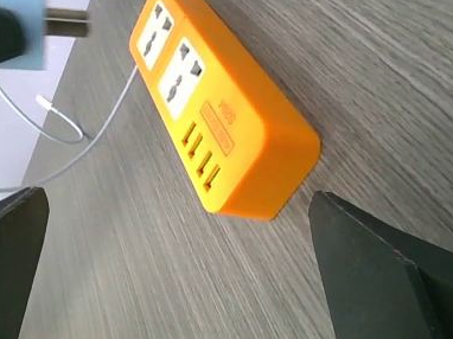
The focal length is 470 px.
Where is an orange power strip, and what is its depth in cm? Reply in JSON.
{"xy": [248, 147], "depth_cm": 18.4}
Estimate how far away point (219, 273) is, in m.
0.23
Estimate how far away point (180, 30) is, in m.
0.25
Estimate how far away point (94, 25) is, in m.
0.48
